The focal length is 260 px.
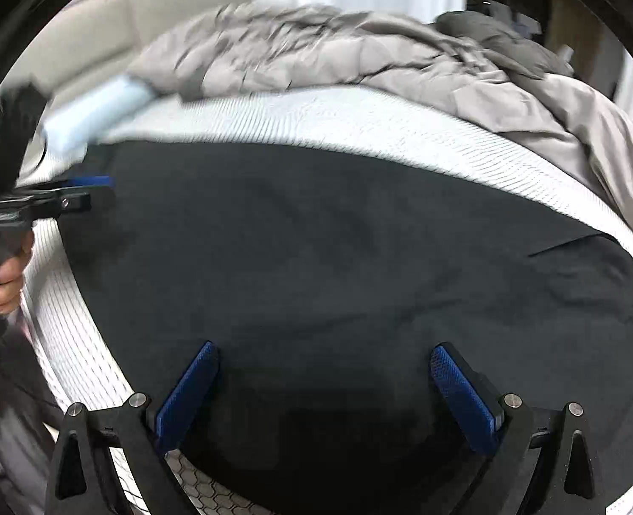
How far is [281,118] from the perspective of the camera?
17.45 inches

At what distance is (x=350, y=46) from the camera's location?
49.6 cm

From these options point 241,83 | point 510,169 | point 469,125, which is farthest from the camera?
point 241,83

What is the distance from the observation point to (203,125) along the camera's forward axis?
473 mm

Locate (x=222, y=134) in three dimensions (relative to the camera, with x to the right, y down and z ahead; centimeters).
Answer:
(-17.2, -22.8, 42.9)

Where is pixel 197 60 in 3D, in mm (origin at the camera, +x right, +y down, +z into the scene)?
(-367, -617, 586)

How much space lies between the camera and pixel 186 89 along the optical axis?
0.59m

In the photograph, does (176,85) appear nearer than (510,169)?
No

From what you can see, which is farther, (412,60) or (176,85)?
(176,85)

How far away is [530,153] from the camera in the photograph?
1.169ft

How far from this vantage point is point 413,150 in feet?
1.14

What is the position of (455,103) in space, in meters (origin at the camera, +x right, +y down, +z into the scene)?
(0.289, -0.328, 0.427)

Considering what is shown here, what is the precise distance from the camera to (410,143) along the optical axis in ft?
1.18

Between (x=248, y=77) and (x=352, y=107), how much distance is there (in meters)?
0.30

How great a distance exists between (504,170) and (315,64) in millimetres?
489

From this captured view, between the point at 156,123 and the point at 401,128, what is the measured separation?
1.975ft

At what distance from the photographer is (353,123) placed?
406 millimetres

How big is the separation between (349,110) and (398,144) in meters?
0.15

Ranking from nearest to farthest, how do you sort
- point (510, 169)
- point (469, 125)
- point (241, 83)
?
1. point (510, 169)
2. point (469, 125)
3. point (241, 83)

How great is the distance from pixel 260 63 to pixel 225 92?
4.91 inches

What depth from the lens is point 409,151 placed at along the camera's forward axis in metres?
0.35

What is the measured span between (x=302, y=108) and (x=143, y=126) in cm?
47.0

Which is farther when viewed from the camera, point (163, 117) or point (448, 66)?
point (163, 117)
